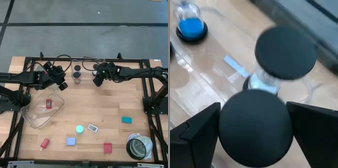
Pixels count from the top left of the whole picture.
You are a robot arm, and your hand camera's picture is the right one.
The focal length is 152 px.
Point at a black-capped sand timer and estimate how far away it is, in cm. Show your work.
Location: (256, 127)
Endpoints: (219, 128), (292, 128)
Span in pixels = 292 - 219 = 73 px
Actual span ≈ 4.1 cm
Distance = focal length × actual span / span in pixels = 152 × 4.1 / 73 = 8.5 cm
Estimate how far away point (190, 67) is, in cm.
21.4
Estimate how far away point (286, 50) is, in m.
0.113
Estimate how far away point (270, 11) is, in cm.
25.7
